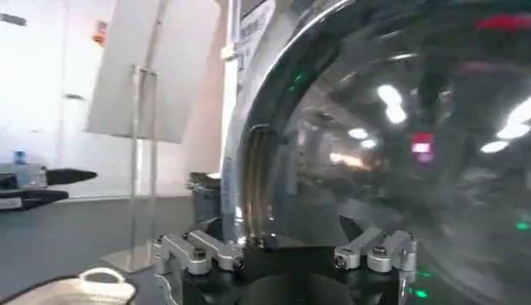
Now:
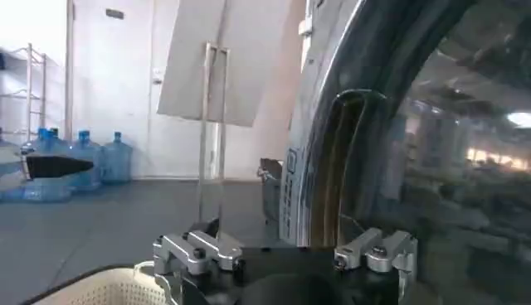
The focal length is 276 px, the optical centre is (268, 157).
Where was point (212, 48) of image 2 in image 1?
[142, 70]
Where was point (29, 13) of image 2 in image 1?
out of view
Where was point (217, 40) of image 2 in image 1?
[147, 63]
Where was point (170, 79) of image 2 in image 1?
[98, 98]
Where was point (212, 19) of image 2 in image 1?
[141, 43]
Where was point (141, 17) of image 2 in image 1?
[48, 26]
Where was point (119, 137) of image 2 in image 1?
[20, 156]
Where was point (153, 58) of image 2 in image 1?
[64, 71]
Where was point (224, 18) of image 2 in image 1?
[152, 43]
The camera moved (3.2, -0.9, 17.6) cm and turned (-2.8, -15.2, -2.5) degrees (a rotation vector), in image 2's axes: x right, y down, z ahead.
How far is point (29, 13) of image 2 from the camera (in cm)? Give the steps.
In image 1: out of view, so can't triangulate
Depth by eye ≈ 274.0 cm
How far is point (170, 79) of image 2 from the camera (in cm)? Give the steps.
In image 1: (98, 98)
Lens distortion: small
Corrected for the turn = (98, 98) rotated by (2.8, 15.2, 2.5) degrees = (188, 86)
Shift in x = 188 − 170 = 18 px
Pixels from centre = 188 − 268 = -80 px
Depth = (focal length × move right − pixels from centre × move ahead) ÷ shift = (276 × 3.2 − (-80) × 17.6) ÷ 18 = (883.2 − (-1408)) ÷ 18 = 2291.2 ÷ 18 = 127.3 cm
